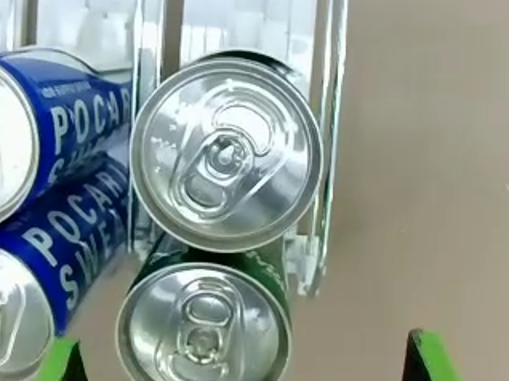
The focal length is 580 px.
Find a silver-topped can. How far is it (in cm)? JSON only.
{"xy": [228, 141], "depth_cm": 15.1}
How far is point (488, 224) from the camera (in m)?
0.302
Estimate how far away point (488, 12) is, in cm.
28.0
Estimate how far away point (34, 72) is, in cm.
16.6
